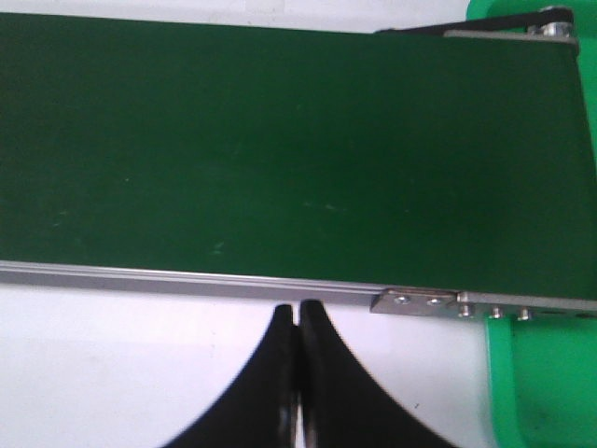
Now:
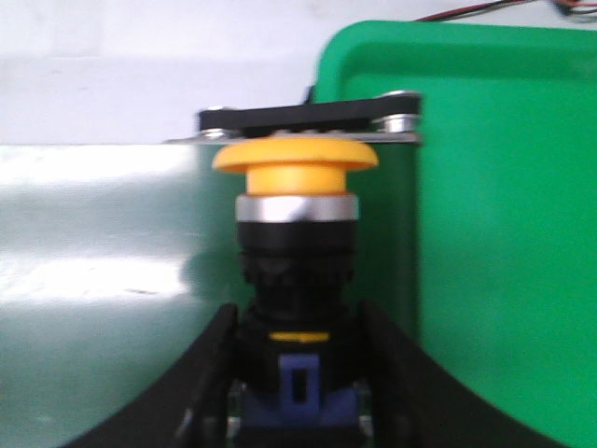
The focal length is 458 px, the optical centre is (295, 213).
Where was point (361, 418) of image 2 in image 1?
on the gripper
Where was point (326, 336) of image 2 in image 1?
moved
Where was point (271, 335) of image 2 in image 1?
moved
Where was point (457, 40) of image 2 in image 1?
out of view
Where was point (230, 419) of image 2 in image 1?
on the gripper
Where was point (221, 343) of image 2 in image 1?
on the gripper
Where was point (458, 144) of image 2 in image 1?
out of view
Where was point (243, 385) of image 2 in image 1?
on the gripper
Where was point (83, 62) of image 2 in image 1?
[282, 17]
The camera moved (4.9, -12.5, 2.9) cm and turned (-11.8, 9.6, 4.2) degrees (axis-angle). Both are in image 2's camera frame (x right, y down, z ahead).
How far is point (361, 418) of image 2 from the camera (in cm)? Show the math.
Match in image 1: it moves with the camera, so can't triangulate
Depth by eye ~ 8.3 cm
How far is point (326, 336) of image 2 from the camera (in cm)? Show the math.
Match in image 1: it moved, so can't triangulate
Depth by eye ~ 9.4 cm
